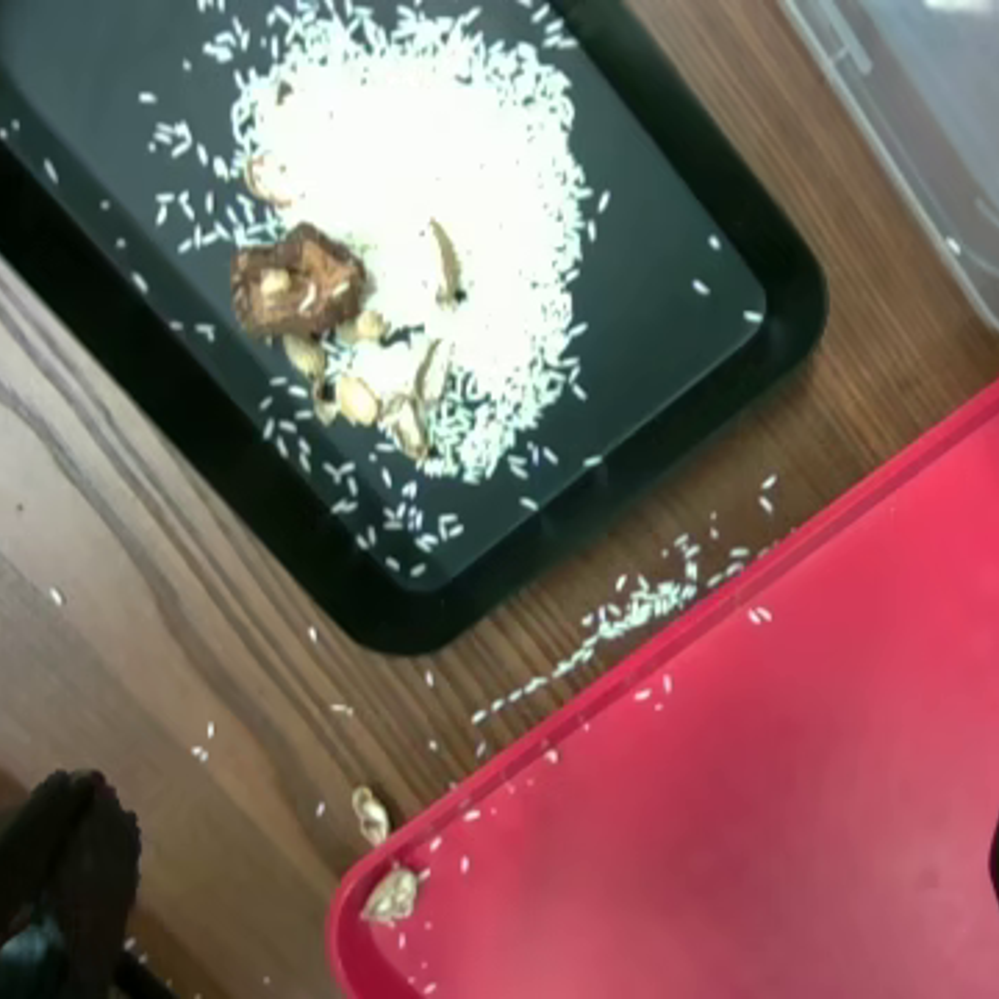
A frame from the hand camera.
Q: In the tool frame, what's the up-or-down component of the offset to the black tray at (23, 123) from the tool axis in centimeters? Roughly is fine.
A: up: 5
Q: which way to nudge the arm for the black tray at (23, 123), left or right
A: left
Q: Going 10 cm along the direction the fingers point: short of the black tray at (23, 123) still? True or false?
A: True
